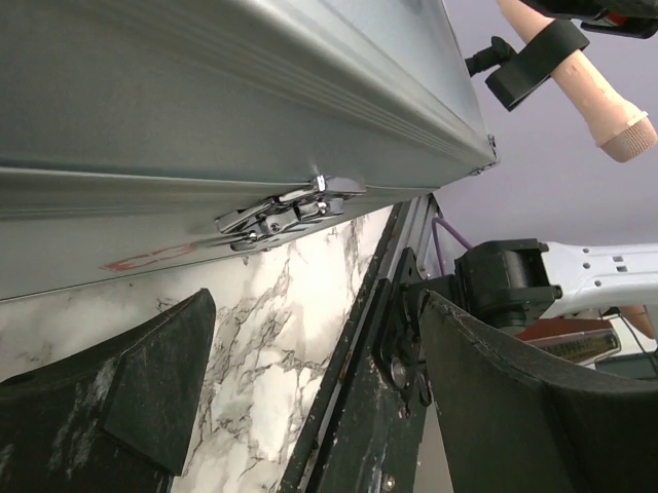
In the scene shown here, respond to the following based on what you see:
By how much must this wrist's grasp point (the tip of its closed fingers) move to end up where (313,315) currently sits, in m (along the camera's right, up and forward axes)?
(-0.008, -0.031, 0.162)

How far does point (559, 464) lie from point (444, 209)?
68.1cm

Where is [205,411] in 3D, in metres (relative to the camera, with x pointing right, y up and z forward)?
(-0.065, -0.082, 0.205)

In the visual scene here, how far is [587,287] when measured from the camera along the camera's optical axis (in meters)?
0.36

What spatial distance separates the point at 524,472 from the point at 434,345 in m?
0.06

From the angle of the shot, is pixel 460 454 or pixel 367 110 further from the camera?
pixel 460 454

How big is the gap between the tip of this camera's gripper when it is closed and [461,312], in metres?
0.05

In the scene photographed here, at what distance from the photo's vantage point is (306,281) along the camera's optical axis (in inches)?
12.48

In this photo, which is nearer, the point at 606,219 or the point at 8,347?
the point at 8,347

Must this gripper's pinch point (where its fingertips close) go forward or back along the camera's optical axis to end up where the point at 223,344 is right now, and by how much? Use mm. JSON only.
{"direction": "forward", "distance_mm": 79}

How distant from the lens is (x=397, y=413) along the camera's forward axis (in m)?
0.38

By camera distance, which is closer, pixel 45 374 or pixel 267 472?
pixel 45 374

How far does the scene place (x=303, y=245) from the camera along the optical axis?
0.33 meters

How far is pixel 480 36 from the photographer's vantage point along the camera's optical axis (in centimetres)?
55.3

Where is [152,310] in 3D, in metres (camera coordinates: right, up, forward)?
(-0.088, -0.029, 0.196)

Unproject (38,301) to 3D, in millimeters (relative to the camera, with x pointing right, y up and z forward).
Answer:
(-114, -19, 155)

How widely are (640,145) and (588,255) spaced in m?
0.13

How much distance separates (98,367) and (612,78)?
0.68m

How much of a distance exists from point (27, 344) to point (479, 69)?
48.6 cm

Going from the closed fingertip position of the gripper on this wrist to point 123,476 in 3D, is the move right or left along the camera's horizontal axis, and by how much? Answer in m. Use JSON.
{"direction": "left", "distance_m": 0.038}

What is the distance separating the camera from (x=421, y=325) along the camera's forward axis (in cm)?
14.8

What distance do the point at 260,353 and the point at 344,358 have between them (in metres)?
0.11

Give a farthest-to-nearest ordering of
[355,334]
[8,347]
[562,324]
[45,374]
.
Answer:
[562,324] → [355,334] → [8,347] → [45,374]

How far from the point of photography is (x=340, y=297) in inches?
13.95

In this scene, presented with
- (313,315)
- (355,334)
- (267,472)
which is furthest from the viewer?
(355,334)

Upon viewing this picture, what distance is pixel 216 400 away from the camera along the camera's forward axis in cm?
21.3

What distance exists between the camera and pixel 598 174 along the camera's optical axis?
0.60m
